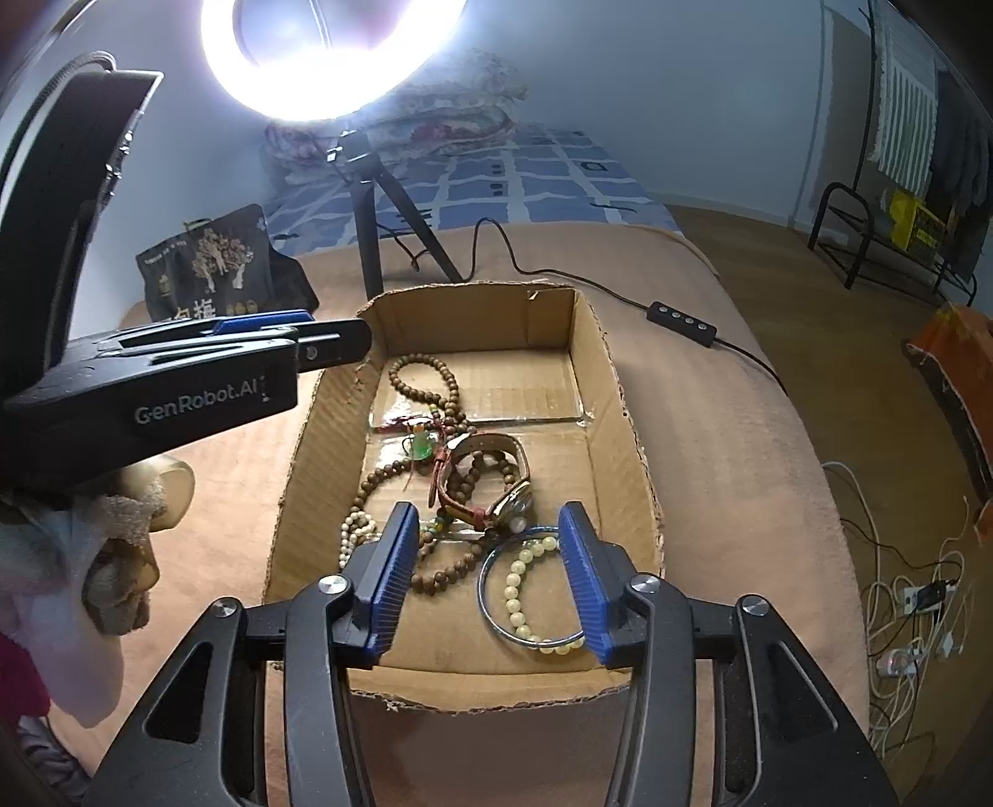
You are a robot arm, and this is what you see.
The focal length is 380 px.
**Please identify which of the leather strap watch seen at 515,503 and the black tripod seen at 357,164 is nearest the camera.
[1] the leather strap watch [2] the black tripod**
[1]

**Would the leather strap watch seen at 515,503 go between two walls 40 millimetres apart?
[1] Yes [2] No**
[2]

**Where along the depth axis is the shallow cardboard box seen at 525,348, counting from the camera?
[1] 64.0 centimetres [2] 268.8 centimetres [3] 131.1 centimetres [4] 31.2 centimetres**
[4]

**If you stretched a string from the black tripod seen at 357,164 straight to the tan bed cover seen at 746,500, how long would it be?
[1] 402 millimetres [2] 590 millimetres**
[1]

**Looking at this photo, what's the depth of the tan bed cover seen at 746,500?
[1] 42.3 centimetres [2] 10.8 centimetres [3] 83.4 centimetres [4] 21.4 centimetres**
[4]

